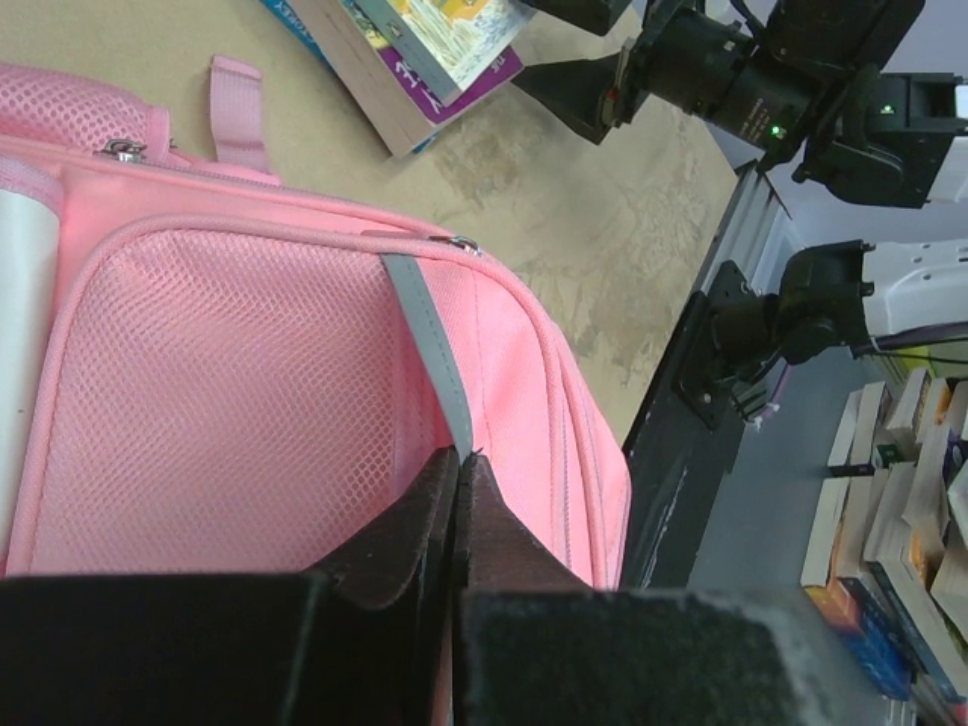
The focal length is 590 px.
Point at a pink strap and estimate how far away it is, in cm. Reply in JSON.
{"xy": [233, 97], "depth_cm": 32.5}
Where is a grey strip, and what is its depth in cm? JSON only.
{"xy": [415, 298], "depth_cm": 15.7}
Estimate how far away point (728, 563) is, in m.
0.538
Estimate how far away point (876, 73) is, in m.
0.343
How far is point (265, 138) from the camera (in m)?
0.340
